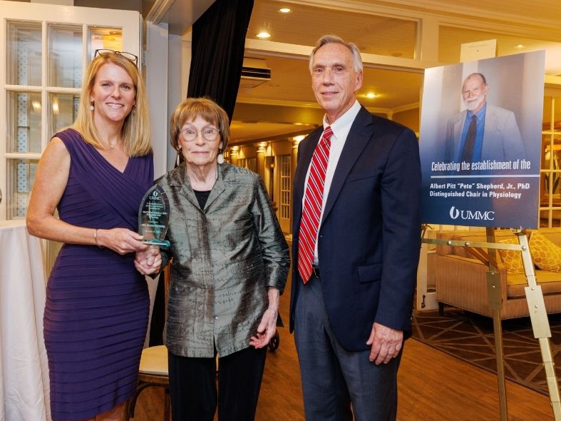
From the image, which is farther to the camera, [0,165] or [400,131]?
[0,165]

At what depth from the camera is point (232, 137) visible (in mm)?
18038

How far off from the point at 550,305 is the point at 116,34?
493 cm

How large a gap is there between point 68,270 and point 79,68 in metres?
1.97

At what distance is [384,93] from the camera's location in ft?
30.9

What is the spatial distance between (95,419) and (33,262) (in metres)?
0.83

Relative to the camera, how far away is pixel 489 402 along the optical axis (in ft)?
10.7

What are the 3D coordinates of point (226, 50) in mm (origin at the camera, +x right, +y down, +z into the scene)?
(-358, -1056, 3300)

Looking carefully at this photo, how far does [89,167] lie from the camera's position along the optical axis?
5.92 ft

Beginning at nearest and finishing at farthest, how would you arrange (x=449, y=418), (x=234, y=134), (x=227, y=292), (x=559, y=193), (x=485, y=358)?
(x=227, y=292) < (x=449, y=418) < (x=485, y=358) < (x=559, y=193) < (x=234, y=134)

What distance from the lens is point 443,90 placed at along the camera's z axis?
2311 millimetres

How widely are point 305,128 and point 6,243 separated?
1176 centimetres

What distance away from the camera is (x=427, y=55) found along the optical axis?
16.4ft

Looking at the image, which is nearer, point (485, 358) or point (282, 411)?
point (282, 411)

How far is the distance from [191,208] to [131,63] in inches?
26.5

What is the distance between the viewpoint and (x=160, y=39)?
3.61 metres

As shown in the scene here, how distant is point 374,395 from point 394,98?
29.1 ft

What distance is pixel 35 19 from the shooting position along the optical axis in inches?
122

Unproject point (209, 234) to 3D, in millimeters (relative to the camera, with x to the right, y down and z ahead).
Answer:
(-233, 79, 1647)

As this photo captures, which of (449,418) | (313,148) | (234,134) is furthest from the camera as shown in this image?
(234,134)

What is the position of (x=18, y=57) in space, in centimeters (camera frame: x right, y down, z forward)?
(-168, -98, 320)

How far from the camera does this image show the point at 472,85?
220 cm
